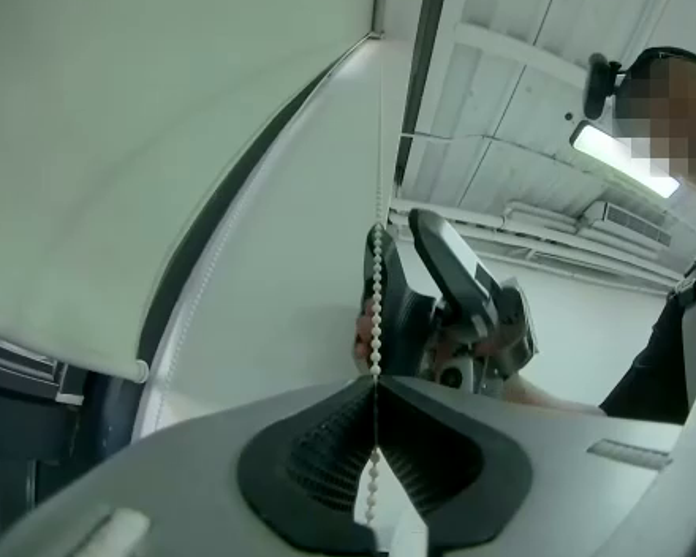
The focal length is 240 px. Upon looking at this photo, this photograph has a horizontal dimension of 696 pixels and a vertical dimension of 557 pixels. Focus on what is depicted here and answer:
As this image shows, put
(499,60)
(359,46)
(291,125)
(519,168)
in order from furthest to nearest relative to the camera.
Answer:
1. (519,168)
2. (499,60)
3. (359,46)
4. (291,125)

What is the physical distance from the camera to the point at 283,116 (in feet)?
1.25

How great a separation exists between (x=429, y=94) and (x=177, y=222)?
1.43 metres

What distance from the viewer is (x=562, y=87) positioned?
0.87 meters

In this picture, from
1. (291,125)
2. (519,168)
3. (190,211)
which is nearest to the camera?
(190,211)

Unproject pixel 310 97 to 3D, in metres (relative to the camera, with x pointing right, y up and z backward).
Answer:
(-0.091, 0.406, -0.454)

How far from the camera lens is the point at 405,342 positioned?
0.19 m

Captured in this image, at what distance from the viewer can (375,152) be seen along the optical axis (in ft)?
1.18

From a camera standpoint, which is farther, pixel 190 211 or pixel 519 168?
pixel 519 168

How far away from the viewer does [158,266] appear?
0.22 m

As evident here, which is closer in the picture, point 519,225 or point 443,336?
point 443,336

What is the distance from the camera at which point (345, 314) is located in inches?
9.44

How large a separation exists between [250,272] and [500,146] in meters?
1.90

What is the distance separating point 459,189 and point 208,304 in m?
2.09

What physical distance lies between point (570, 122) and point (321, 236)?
6.394ft

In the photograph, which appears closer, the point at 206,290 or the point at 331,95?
the point at 206,290

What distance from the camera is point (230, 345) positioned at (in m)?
0.23

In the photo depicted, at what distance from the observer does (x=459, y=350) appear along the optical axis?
182 mm

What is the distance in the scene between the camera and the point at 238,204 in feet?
1.03

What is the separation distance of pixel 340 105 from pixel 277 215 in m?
0.33

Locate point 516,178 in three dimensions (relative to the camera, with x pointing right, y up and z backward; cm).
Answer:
(134.4, 79.9, -155.0)

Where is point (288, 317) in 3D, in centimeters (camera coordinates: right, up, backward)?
(-6.0, -4.0, -24.0)

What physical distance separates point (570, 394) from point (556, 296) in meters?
0.94
